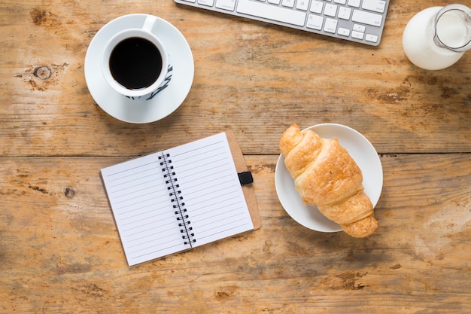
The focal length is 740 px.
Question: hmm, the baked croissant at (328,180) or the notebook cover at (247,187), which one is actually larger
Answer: The baked croissant.

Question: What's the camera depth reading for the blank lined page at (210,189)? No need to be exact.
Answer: ~38 in.

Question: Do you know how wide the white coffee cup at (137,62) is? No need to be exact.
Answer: ~3 in.

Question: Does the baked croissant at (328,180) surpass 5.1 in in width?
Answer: Nope.

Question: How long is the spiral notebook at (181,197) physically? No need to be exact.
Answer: ~7 in.

